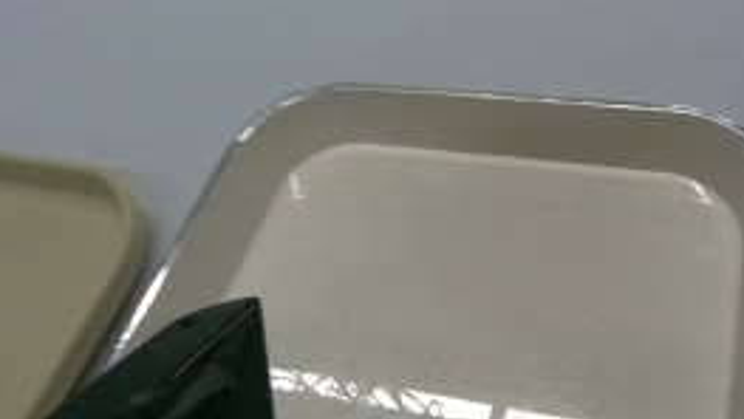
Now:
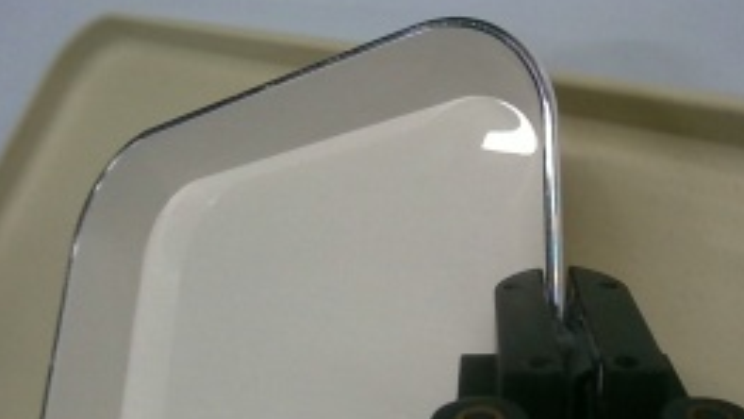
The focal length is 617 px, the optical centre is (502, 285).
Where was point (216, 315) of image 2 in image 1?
out of view
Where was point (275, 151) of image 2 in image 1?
out of view
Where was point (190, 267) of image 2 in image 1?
out of view
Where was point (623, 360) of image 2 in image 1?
on the gripper
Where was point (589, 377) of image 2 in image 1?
on the gripper
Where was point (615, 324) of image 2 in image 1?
on the gripper
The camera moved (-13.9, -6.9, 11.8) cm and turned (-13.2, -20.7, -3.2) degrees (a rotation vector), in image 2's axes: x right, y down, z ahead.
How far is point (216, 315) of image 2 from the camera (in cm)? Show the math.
Match in image 1: out of view, so can't triangulate
Depth ≈ 18.0 cm
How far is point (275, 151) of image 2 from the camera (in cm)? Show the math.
Match in image 1: out of view, so can't triangulate
Depth ≈ 18.3 cm
